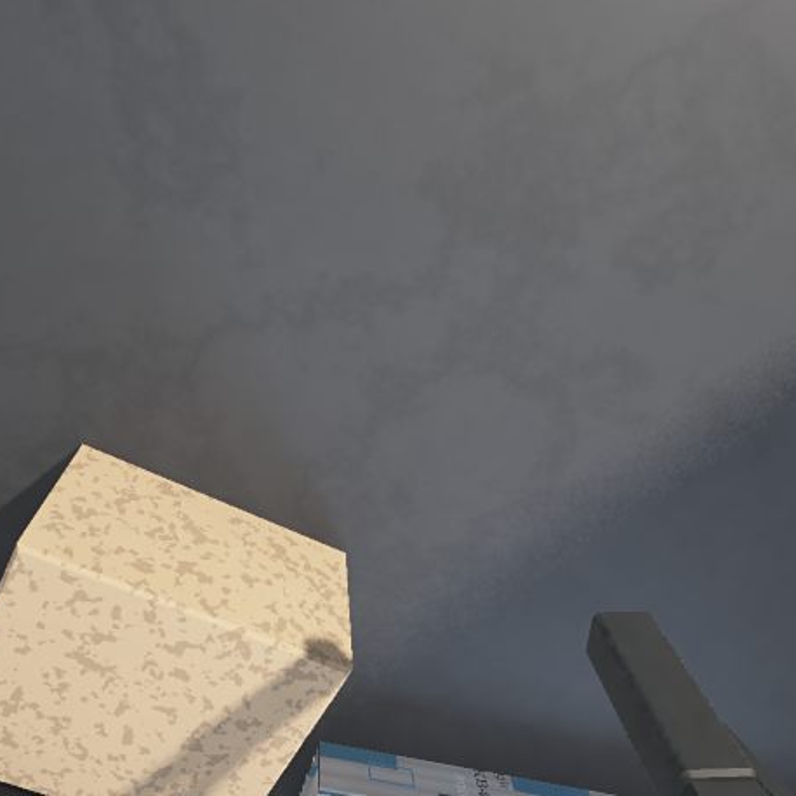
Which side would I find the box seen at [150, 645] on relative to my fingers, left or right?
left

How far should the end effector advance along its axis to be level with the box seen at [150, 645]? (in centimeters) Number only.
3.1

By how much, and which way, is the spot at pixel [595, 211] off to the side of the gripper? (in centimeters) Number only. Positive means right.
6.9

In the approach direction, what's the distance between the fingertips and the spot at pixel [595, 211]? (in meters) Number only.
0.068

